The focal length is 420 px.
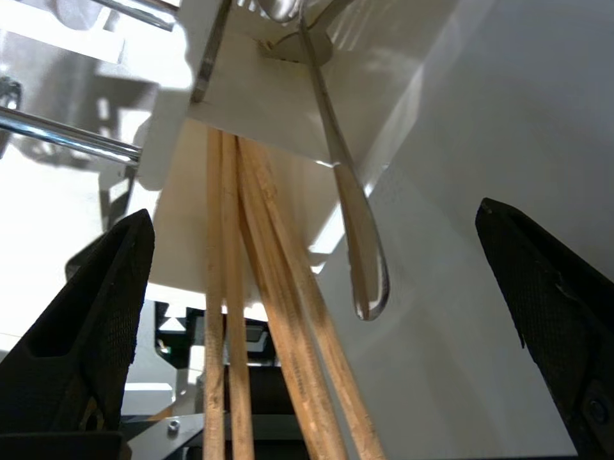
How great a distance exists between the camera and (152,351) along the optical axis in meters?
0.660

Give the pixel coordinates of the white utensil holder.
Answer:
[256,102]

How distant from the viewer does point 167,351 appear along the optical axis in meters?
0.674

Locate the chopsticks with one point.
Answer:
(231, 268)

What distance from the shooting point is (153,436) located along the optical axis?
335mm

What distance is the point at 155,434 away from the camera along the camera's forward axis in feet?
1.110

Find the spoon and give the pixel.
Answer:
[361, 255]

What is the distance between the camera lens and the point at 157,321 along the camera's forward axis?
642 millimetres
